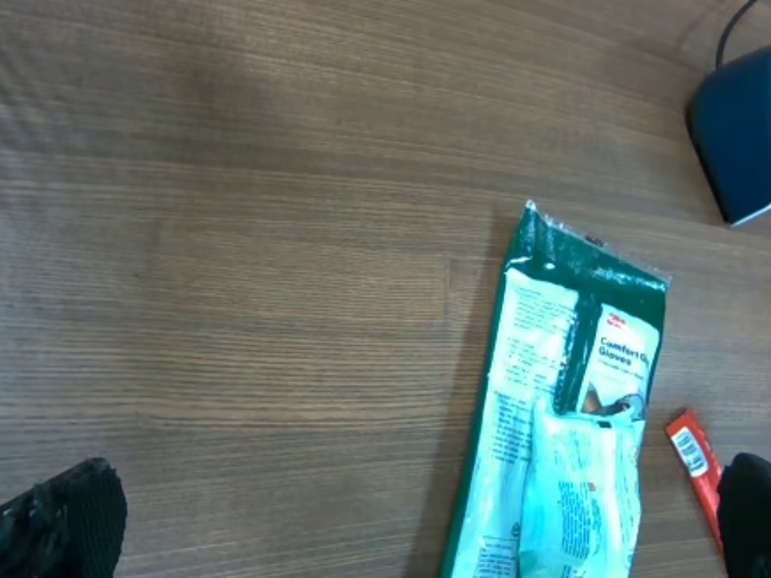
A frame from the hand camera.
With scissors working down from the picture's top, which of the barcode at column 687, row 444 or the packet at column 580, row 303 do they reach first? Answer: the packet
Answer false or true: in the wrist camera view, the gripper is to the left of the barcode. Answer: true
